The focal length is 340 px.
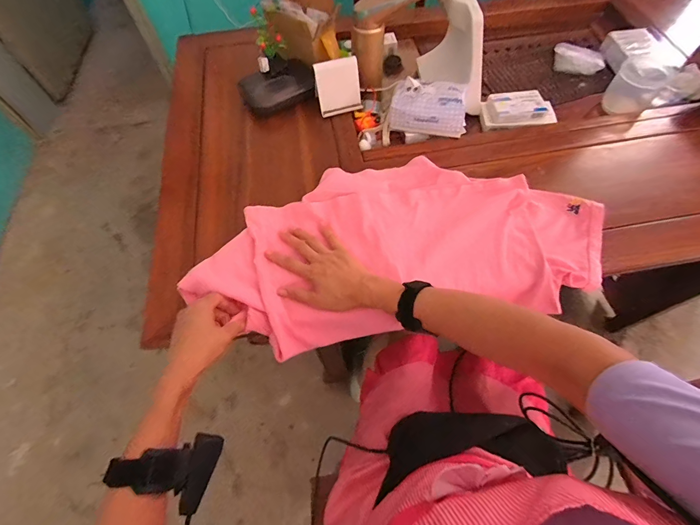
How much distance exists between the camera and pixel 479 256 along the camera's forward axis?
54.5 centimetres

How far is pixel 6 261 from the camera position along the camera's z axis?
51.64 inches

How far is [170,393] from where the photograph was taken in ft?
1.162

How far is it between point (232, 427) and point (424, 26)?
4.519 ft

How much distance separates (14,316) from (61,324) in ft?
0.536

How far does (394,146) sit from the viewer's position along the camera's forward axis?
2.221ft

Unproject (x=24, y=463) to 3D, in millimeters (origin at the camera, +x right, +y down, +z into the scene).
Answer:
(-1038, 643, 1085)

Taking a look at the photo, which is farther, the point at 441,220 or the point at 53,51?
the point at 53,51

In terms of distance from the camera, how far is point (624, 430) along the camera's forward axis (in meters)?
0.269

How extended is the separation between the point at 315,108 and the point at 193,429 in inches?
43.84

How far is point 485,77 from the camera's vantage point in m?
0.802

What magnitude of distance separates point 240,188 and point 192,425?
953mm

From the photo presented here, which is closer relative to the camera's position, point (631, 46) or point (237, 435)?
point (631, 46)

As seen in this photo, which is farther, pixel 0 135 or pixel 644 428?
pixel 0 135

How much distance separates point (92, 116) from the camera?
171.0 centimetres

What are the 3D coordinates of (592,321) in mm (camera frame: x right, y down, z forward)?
(982, 240, 1377)

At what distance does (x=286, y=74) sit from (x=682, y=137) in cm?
81.6

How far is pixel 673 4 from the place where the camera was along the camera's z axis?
919 millimetres

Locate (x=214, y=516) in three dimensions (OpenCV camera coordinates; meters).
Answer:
(-0.454, 0.850, 1.137)

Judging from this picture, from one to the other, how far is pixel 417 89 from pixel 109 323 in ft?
4.214

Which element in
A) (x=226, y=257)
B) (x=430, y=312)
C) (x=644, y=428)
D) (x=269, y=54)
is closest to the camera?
(x=644, y=428)

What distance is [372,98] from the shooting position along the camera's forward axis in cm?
70.1

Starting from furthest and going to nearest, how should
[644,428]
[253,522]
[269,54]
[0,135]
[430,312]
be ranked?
1. [0,135]
2. [253,522]
3. [269,54]
4. [430,312]
5. [644,428]
